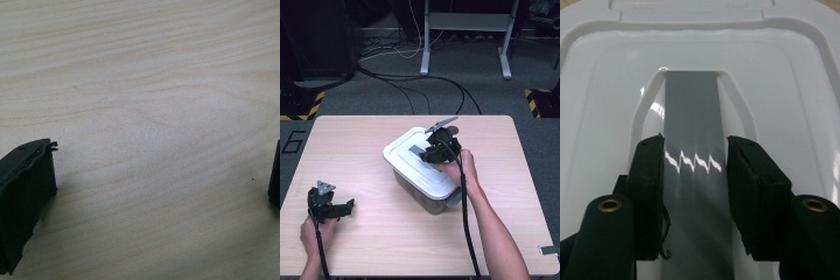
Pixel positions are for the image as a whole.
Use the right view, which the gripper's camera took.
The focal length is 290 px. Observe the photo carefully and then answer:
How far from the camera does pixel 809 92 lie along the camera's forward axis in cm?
26.2

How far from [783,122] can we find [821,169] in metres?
0.047

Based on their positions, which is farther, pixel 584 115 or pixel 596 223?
pixel 584 115

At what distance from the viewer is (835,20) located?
0.931 ft

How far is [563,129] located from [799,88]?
0.688 feet

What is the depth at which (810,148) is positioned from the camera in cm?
24.1

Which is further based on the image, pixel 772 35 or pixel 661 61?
pixel 772 35

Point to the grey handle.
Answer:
(691, 107)

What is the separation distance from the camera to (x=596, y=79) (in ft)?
0.837

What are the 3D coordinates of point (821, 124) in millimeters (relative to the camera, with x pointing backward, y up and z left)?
(-249, 13, -100)

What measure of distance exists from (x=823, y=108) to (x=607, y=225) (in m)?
0.235

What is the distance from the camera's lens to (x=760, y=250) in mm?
81

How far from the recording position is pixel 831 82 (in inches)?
10.39

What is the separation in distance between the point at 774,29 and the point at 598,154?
20.7cm

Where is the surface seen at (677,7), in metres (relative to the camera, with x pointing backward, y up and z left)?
(-0.286, 0.133, 0.023)

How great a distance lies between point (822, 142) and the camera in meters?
0.242

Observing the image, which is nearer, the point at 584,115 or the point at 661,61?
the point at 584,115

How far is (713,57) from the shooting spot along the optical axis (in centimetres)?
27.1
